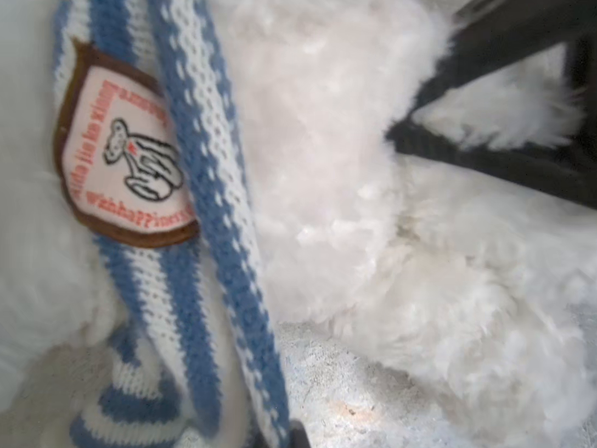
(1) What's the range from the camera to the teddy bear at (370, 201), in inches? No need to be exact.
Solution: From where the picture was taken, the teddy bear at (370, 201) is about 4in away.
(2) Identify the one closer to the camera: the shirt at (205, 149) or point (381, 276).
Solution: Out of the shirt at (205, 149) and point (381, 276), closest to the camera is the shirt at (205, 149).
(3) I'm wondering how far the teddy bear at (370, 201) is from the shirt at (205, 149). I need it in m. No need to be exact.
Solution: Taking depth into account, the shirt at (205, 149) and the teddy bear at (370, 201) are 0.05m apart.
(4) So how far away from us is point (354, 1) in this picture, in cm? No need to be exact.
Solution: The estimated depth of point (354, 1) from the camera is 9cm.
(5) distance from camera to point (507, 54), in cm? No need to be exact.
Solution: Seen from the camera, point (507, 54) lies at a depth of 9cm.
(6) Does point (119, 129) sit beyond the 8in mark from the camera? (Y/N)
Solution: N.
